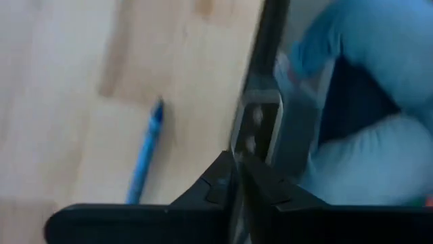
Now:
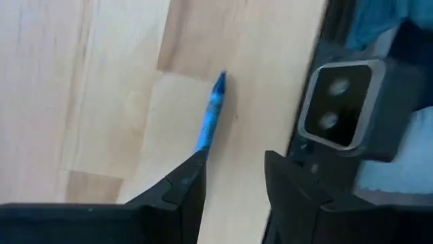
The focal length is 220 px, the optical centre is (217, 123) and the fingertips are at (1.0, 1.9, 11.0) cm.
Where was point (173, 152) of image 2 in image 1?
[111, 174]
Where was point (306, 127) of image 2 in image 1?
[236, 149]
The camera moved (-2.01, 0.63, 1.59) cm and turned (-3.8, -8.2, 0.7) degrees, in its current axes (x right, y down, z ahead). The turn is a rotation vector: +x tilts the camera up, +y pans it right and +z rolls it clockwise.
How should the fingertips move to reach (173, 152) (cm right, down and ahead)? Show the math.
Same point in image 1: (111, 174)
Lens distortion: small
Corrected for the turn = (111, 174) rotated by (3.8, 8.2, -0.7) degrees = (149, 157)
Shift in x = 149 - 173 = -24 px
Pixels from centre = 149 - 217 = -68 px
Depth = (focal length * move right - pixels from centre * move ahead) / shift = (220 * (-2.01) - (-68) * 1.59) / (-24) = (-442.2 - (-108.12)) / (-24) = -334.08 / (-24) = 13.9 cm
Right of the camera = (x - centre x) * depth / focal length = (173 - 217) * 13.9 / 220 = -2.8 cm
Down from the camera = (y - centre y) * depth / focal length = (152 - 123) * 13.9 / 220 = 1.8 cm
Offset = (right, down, depth) - fingertips = (-2.8, 1.8, 13.9) - (1.0, 1.9, 11.0) = (-3.8, -0.1, 2.9) cm
Would closing now pinch that exact spot? no
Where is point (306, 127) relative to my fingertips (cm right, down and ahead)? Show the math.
Same point in image 1: (236, 149)
Lens distortion: small
Corrected for the turn = (236, 149) rotated by (3.8, 8.2, -0.7) degrees = (268, 134)
Shift in x = 268 - 306 = -38 px
Pixels from centre = 268 - 217 = 51 px
Depth = (focal length * move right - pixels from centre * move ahead) / shift = (220 * (-2.01) - 51 * 1.59) / (-38) = (-442.2 - 81.09) / (-38) = -523.29 / (-38) = 13.8 cm
Right of the camera = (x - centre x) * depth / focal length = (306 - 217) * 13.8 / 220 = 5.6 cm
Down from the camera = (y - centre y) * depth / focal length = (127 - 123) * 13.8 / 220 = 0.3 cm
Offset = (right, down, depth) - fingertips = (5.6, 0.3, 13.8) - (1.0, 1.9, 11.0) = (4.6, -1.6, 2.8) cm
Would closing now pinch that exact spot? no
